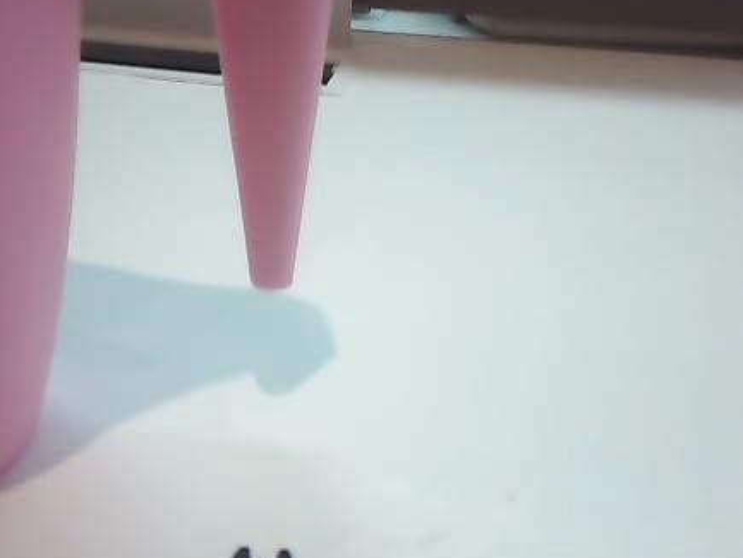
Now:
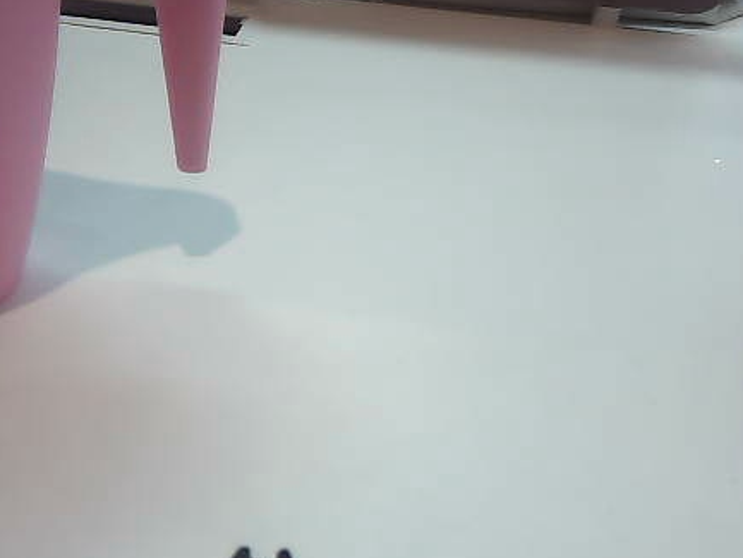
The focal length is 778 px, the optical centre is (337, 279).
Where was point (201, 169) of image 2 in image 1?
[283, 285]
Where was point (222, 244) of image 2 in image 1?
[310, 374]
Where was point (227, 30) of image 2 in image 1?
[321, 81]
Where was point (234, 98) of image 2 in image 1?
[326, 164]
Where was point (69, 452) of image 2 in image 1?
out of view
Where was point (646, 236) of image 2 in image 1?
out of view
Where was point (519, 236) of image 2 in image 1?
[722, 361]
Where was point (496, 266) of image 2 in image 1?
[699, 413]
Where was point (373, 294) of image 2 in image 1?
[525, 460]
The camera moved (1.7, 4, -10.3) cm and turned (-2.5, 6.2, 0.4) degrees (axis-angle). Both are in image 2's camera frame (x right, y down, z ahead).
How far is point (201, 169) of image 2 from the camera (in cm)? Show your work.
In image 1: (283, 285)
Lens distortion: small
Corrected for the turn = (283, 285) rotated by (2.5, -6.2, -0.4) degrees = (197, 252)
Disparity in y = 252 − 169 = 83 px
Pixels from centre = 252 − 279 = -27 px
Depth = (focal length × move down − pixels from centre × move ahead) ÷ disparity = (778 × 4 − (-27) × (-10.3)) ÷ 83 = (3112 − 278.1) ÷ 83 = 2833.9 ÷ 83 = 34.1 cm
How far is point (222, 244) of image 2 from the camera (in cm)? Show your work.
In image 1: (310, 374)
Lens distortion: small
Corrected for the turn = (310, 374) rotated by (2.5, -6.2, -0.4) degrees = (226, 341)
Disparity in y = 341 − 244 = 97 px
Pixels from centre = 341 − 279 = 62 px
Depth = (focal length × move down − pixels from centre × move ahead) ÷ disparity = (778 × 4 − 62 × (-10.3)) ÷ 97 = (3112 − (-638.6)) ÷ 97 = 3750.6 ÷ 97 = 38.7 cm
